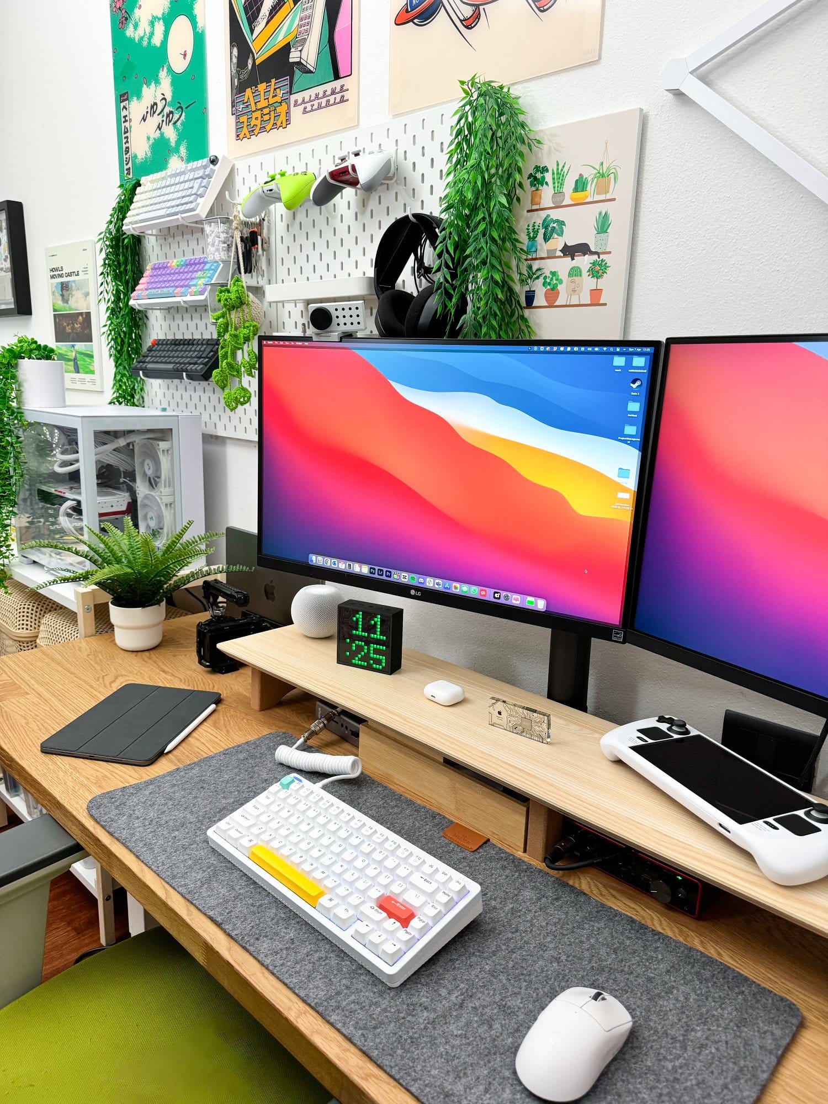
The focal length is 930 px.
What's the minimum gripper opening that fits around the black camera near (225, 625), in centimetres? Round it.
14

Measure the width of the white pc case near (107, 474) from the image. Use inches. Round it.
11

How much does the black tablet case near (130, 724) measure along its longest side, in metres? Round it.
0.26

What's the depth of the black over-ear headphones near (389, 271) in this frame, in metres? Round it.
1.47

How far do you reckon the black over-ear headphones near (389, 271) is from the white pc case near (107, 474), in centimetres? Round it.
82

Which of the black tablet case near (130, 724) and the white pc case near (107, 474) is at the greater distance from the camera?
white pc case

